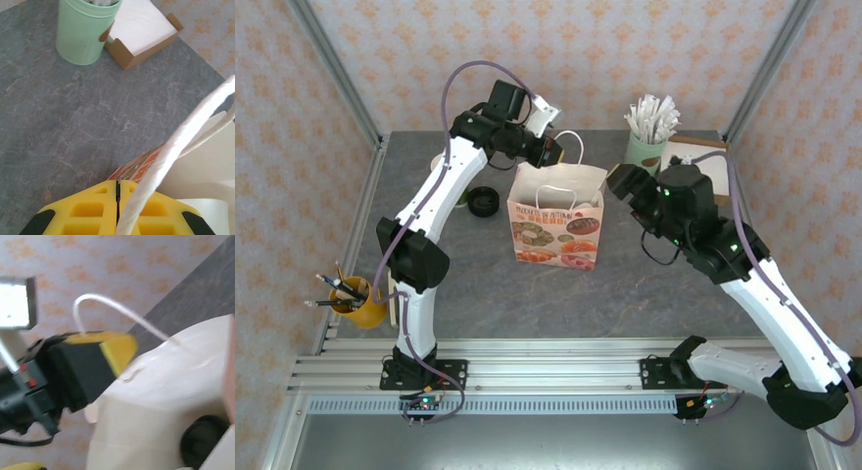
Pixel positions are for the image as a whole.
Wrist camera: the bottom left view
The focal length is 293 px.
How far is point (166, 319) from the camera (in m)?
0.735
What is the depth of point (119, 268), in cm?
66.4
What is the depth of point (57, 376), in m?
0.256
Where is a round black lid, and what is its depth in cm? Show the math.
Location: (207, 439)
Endpoints: (183, 462), (216, 415)
Span in the image = √((216 - 183)² + (462 - 415)²) = 57 px
Real span ≈ 7.8 cm
Depth = focal length · real span / span in the image = 293 · 7.8 / 57 = 40.1 cm
